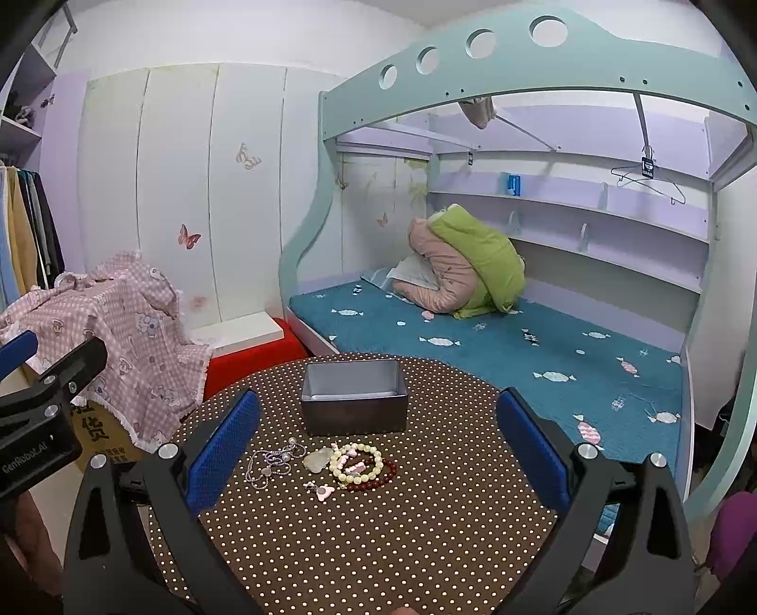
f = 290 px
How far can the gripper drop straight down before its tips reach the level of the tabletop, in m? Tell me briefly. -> I'd estimate 0.231 meters.
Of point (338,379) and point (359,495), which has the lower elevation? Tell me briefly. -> It's point (359,495).
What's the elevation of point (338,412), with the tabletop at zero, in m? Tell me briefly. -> It's 0.046 meters up.
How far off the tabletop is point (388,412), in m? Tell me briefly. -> It's 0.041 meters up.
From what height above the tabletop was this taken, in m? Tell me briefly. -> The camera is at 0.314 meters.
